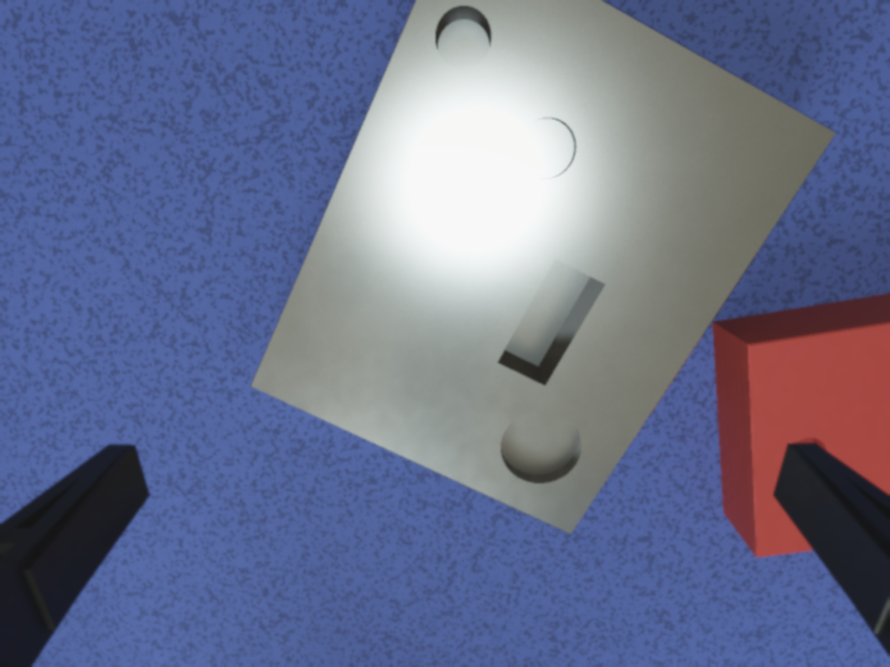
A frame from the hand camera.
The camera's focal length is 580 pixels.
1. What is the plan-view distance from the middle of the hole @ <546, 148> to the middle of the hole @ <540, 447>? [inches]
4 in.
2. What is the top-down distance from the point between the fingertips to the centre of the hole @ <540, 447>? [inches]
2 in.
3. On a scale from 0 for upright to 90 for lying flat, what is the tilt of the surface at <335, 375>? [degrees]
90 deg.
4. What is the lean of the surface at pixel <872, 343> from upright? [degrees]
90 deg.
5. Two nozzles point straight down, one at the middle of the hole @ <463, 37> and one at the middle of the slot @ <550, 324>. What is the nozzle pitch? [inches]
3 in.
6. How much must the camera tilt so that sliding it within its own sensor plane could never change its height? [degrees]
16 deg.
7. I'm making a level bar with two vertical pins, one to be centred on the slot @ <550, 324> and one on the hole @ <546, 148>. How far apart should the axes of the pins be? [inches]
2 in.
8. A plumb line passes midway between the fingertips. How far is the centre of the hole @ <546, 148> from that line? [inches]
2 in.
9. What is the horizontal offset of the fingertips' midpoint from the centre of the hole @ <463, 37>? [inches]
3 in.
